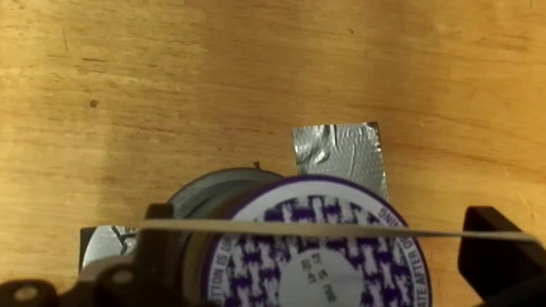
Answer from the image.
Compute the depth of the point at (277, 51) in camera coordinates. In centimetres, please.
29.8cm.
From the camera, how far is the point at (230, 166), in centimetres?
28.5cm.
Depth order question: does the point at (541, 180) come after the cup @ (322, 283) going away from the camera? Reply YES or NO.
YES.
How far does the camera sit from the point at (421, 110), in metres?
0.310m.
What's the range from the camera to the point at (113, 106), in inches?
10.9in.
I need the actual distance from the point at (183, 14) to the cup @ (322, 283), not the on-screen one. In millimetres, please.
193mm.
